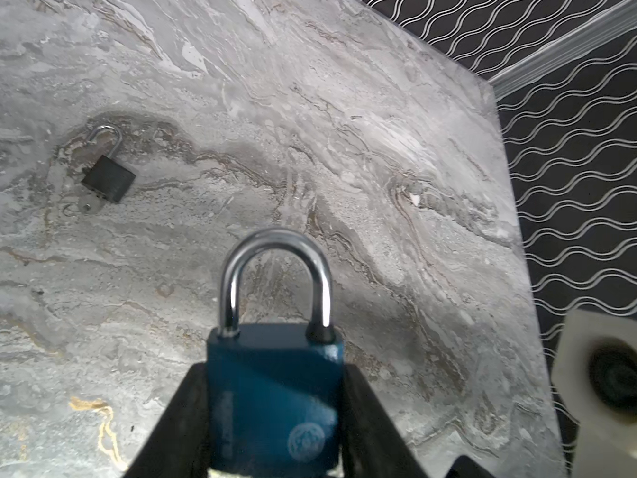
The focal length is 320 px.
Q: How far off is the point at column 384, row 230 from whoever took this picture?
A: Estimated at 44.7 cm.
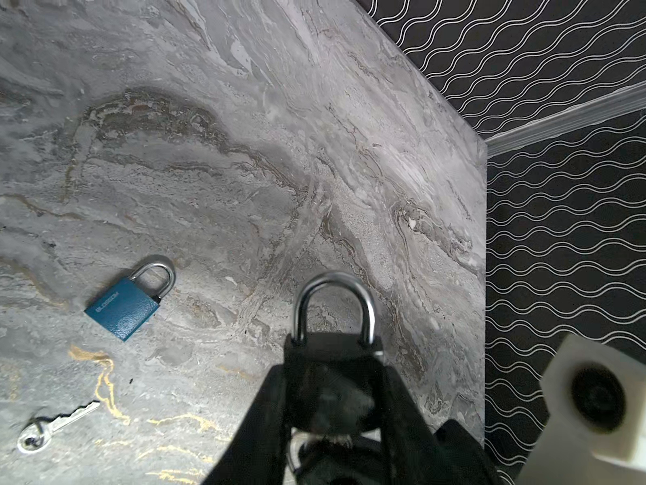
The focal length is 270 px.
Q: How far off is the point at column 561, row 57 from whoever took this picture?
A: Estimated at 49.5 cm.
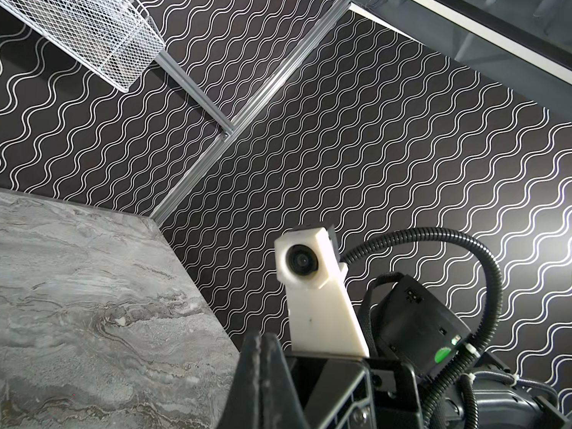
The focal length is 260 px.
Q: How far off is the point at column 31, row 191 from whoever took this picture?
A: Estimated at 52.0 cm.
